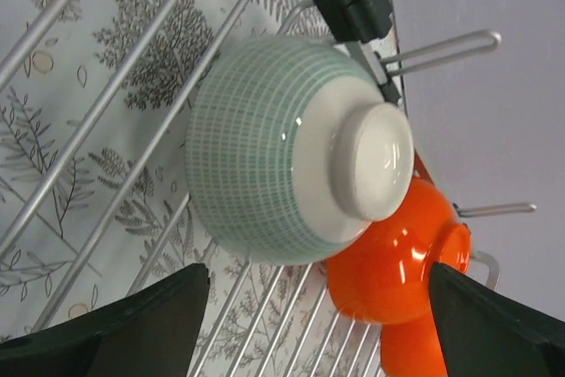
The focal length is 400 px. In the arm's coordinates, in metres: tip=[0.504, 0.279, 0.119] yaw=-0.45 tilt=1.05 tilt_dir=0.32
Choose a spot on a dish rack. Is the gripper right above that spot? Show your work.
Dish rack: pixel (41, 25)
Spot straight below the gripper: (254, 253)
Offset right in the picture ≈ -0.051 m
Offset up in the picture ≈ 0.092 m
Picture right, in the arm's axes = (cos(yaw), sin(yaw)) = (cos(-0.45), sin(-0.45)) = (0.900, -0.435)
Picture up, in the arm's axes = (-sin(yaw), cos(yaw)) = (0.435, 0.900)
Move = offset right × picture right + offset up × picture up = -0.051 × (0.900, -0.435) + 0.092 × (0.435, 0.900) = (-0.006, 0.105) m
Target = tip + move = (0.504, 0.279) + (-0.006, 0.105) = (0.498, 0.384) m
Length of the move = √((-0.006)² + 0.105²) = 0.105 m
Lined up (within 0.02 m)? 0.105 ≥ 0.02, so no
